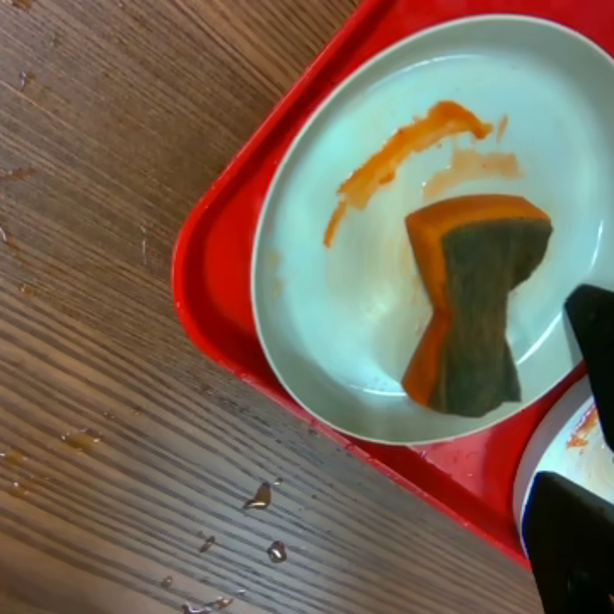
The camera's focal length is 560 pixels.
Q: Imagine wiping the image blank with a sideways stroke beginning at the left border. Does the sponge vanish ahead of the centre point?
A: No
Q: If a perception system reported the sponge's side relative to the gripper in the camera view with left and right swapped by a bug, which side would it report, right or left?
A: Left
